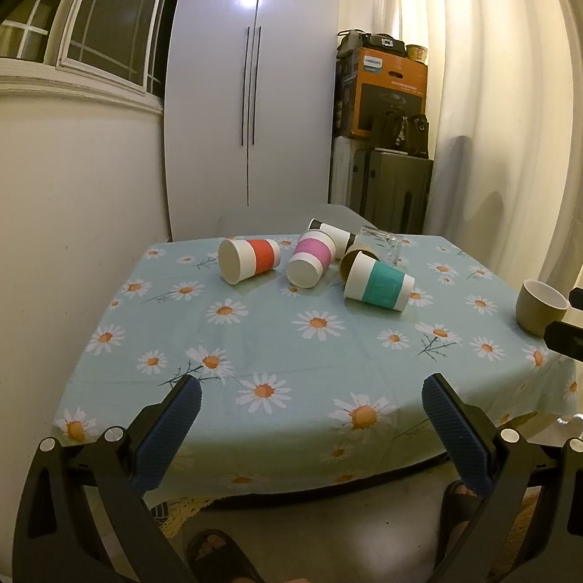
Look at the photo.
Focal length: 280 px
Which horizontal direction in the camera image points from the tan mug toward the red-banded cup at (249, 260): left or right? left
From the camera, which is not to the right of the other, the tan mug or the pink-banded cup at (311, 263)? the pink-banded cup
To pass between the red-banded cup at (249, 260) and the teal-banded cup at (380, 280) without going around either, which side of the teal-banded cup at (380, 280) should the fingers skim past, left or right? left
Assuming identical actual sizes, which would cover fewer pixels: the tan mug or the black-and-white cup at (335, 233)? the black-and-white cup
